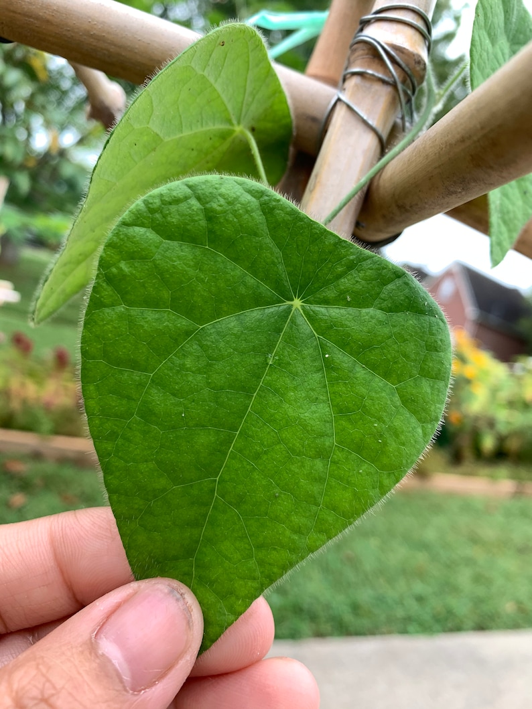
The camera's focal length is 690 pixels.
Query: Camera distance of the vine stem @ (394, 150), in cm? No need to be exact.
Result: 13
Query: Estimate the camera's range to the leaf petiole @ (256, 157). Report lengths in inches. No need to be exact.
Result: 6
